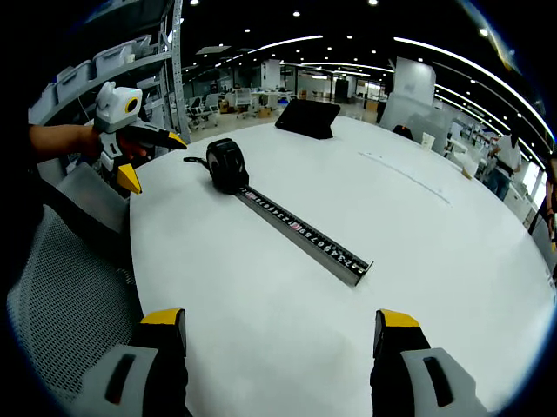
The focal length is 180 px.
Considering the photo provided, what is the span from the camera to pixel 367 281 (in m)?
0.185

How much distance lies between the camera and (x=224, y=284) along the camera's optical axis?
184 mm

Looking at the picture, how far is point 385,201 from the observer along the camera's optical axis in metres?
0.294

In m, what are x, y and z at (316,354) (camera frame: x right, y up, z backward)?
(0.032, -0.119, -0.131)

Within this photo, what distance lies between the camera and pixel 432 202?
302mm

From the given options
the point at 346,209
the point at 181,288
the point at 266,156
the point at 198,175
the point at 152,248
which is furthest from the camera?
the point at 266,156

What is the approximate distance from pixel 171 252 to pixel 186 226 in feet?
0.166

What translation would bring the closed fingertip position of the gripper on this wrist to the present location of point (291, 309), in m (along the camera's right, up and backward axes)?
(0.006, -0.025, -0.039)

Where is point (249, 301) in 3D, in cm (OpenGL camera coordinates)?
(-3.2, -8.2, -17.0)

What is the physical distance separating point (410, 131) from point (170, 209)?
1.217 meters

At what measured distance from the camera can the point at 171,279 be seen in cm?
18.3

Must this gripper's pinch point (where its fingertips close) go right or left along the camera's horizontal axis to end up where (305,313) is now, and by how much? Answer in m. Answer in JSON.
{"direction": "right", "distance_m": 0.020}

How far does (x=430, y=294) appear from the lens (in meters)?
0.162

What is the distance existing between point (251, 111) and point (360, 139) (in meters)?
4.274

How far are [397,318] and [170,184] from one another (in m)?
0.432

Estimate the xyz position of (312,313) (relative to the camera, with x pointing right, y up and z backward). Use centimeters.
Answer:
(3.0, -9.0, -16.1)

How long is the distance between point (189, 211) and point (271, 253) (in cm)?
16.1

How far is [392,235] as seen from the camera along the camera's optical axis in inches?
9.24

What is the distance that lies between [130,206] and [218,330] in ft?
1.093

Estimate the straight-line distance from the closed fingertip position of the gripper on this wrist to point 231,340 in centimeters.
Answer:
7.1

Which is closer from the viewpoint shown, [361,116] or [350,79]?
[361,116]

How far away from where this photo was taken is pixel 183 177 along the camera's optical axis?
0.363 m

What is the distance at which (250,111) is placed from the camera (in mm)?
3939

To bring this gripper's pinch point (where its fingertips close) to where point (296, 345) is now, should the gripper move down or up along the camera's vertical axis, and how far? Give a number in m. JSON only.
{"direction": "down", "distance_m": 0.051}

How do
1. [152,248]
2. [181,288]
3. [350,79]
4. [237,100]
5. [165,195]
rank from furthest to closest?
1. [350,79]
2. [237,100]
3. [165,195]
4. [152,248]
5. [181,288]

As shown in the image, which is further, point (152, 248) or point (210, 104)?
point (210, 104)

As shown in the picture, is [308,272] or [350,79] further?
[350,79]
